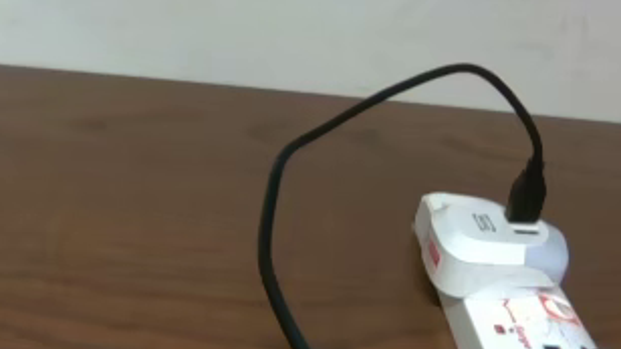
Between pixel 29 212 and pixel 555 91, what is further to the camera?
pixel 555 91

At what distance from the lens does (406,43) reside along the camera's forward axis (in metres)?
0.59

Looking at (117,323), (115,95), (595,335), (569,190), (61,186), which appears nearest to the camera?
(117,323)

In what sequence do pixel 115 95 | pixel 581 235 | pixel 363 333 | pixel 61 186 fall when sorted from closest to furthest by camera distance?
pixel 363 333
pixel 61 186
pixel 581 235
pixel 115 95

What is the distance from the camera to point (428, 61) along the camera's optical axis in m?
0.60

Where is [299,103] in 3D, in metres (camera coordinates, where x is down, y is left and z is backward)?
(-0.063, 0.012, -0.592)

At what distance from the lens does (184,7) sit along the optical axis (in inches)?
22.23

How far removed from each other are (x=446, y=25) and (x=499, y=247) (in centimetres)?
29.7

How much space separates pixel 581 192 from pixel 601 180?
32 millimetres

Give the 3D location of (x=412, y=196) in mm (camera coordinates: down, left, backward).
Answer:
(16, -71, -483)

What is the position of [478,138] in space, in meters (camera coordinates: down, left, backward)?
(-0.031, -0.142, -0.583)

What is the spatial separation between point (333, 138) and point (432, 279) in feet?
0.67

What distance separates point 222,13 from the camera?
569 mm

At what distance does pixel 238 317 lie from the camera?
0.34 metres

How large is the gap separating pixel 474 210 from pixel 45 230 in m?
0.25

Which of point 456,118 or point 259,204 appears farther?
point 456,118

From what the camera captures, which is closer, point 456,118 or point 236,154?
point 236,154

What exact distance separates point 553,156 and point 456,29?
5.33 inches

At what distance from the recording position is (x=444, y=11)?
0.58m

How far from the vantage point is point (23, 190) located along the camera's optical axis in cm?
41.3

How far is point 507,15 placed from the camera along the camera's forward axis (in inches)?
23.17

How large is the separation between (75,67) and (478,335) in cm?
42.9

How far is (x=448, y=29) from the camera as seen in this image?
1.939 ft
